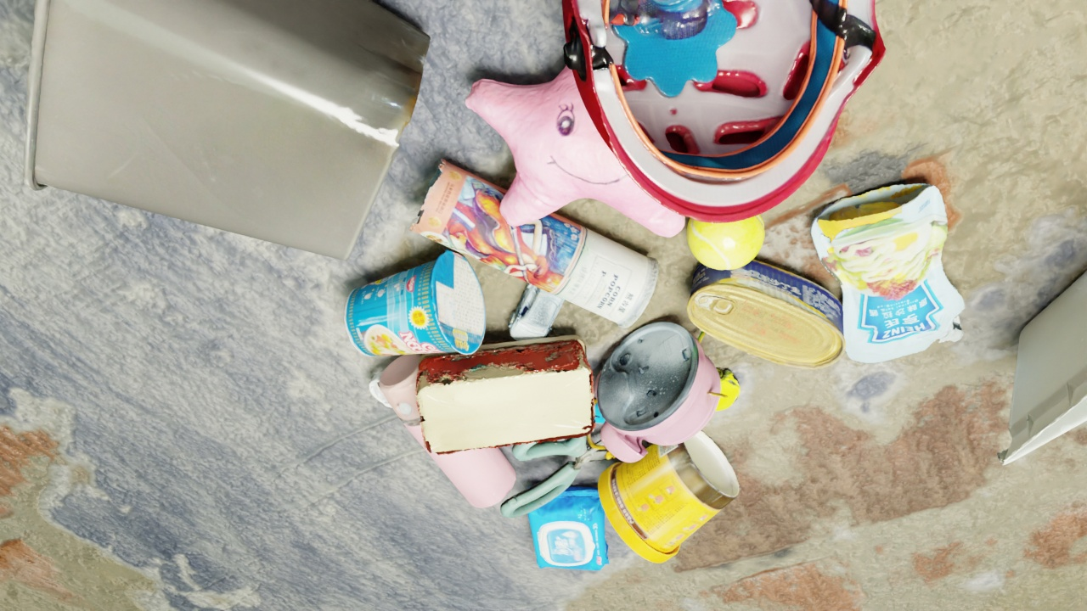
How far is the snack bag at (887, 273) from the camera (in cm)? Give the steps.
Edge pixels: (872, 189), (918, 352)
Real size across the line of sight ≈ 15.5 cm
Size in the image = √((918 - 872)² + (352 - 189)²) = 169 px
Focal length ≈ 780 px
Distance from the camera = focal length · real size / size in the image = 780 · 15.5 / 169 = 71.5 cm
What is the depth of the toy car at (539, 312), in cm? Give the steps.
Edge pixels: (541, 289), (517, 339)
Real size across the line of sight ≈ 5.5 cm
Size in the image = √((541 - 517)² + (339 - 289)²) = 55 px
Distance from the camera = focal length · real size / size in the image = 780 · 5.5 / 55 = 78.0 cm
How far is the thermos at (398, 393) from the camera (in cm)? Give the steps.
Edge pixels: (387, 365), (506, 497)
Real size across the line of sight ≈ 19.6 cm
Size in the image = √((506 - 387)² + (497 - 365)²) = 178 px
Distance from the camera = focal length · real size / size in the image = 780 · 19.6 / 178 = 85.9 cm
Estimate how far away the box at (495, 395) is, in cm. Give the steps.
Edge pixels: (417, 404), (592, 384)
Real size across the line of sight ≈ 17.0 cm
Size in the image = √((592 - 417)² + (404 - 384)²) = 176 px
Distance from the camera = focal length · real size / size in the image = 780 · 17.0 / 176 = 75.3 cm
